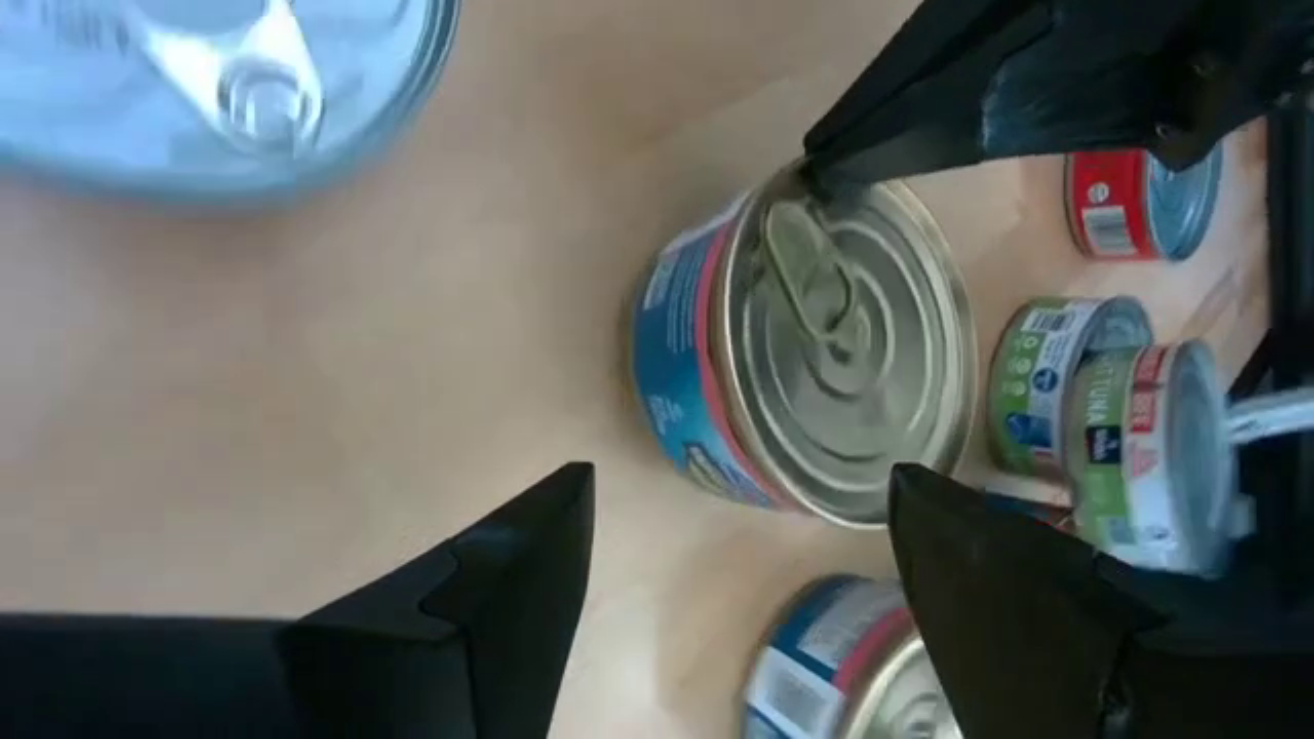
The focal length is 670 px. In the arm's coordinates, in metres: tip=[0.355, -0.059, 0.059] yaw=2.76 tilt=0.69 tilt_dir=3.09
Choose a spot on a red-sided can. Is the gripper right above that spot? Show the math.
Red-sided can: at (1138, 204)
Spot straight below the gripper: (545, 426)
Offset right in the image ≈ 0.258 m
Offset up in the image ≈ 0.066 m
Image right, in the arm's axes = (cos(yaw), sin(yaw)) = (cos(2.76), sin(2.76)) = (-0.928, 0.372)
Image up, in the arm's axes = (-sin(yaw), cos(yaw)) = (-0.372, -0.928)
Move = offset right × image right + offset up × image up = 0.258 × (-0.928, 0.372) + 0.066 × (-0.372, -0.928) = (-0.264, 0.035) m
New position = tip + move = (0.355, -0.059) + (-0.264, 0.035) = (0.091, -0.024) m
Distance to move = √((-0.264)² + 0.035²) = 0.266 m
Lined up (within 0.02 m)? 0.266 ≥ 0.02, so no
